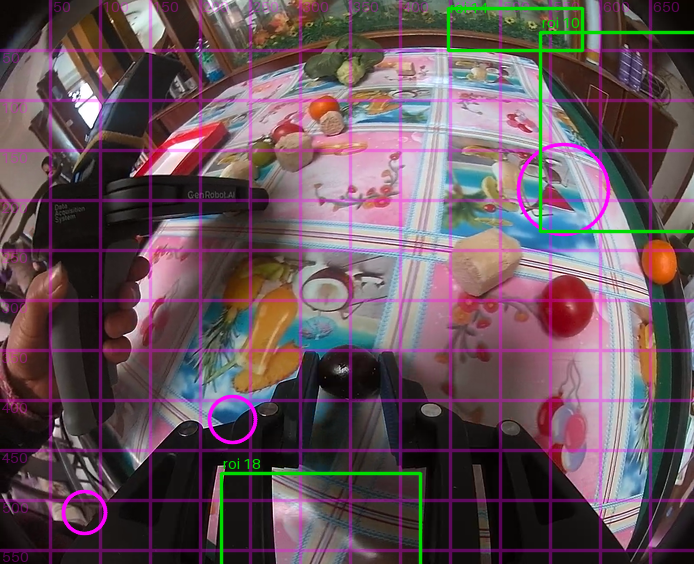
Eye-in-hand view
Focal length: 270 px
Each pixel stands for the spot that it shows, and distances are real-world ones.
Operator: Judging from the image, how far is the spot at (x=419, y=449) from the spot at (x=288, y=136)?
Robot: 25.2cm
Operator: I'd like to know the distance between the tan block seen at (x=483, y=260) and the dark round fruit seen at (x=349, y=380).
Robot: 8.0cm
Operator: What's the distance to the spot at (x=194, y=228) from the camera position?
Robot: 22.8cm
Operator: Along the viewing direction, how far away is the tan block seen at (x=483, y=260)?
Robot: 11.1cm
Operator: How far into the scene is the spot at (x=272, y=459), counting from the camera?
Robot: 6.2cm
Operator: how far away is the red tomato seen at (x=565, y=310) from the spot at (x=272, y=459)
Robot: 13.4cm
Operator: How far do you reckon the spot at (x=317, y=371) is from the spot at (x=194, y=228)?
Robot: 20.5cm
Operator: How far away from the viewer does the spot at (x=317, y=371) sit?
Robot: 10.6cm
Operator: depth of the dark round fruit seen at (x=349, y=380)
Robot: 10.3cm
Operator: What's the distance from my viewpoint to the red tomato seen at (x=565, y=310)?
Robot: 9.4cm
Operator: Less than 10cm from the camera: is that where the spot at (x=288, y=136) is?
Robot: no
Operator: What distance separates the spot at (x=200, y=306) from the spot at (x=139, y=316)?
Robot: 8.4cm
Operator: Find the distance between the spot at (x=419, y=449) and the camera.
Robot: 6.2cm
